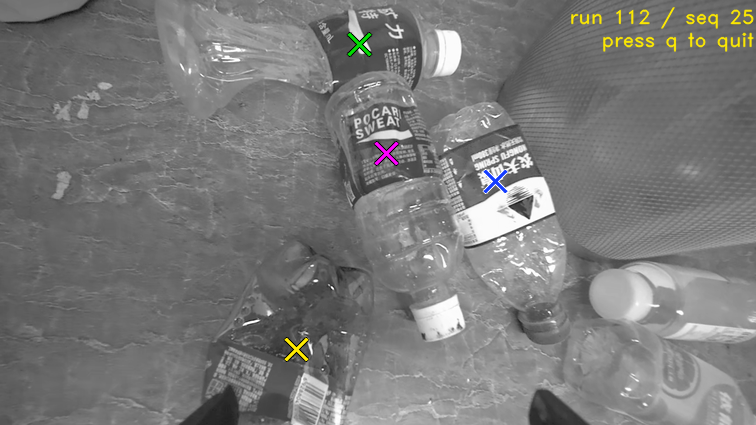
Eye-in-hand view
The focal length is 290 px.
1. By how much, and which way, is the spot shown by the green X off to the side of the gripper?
0.8 cm left.
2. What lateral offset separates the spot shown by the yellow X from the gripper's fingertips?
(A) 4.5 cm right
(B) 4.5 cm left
B
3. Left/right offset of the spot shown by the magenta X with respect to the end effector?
0.9 cm right.
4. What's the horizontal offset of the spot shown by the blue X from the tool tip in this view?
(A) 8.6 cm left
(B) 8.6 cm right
B
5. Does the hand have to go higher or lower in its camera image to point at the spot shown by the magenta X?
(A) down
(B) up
B
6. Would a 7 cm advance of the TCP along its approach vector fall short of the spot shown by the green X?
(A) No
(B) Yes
B
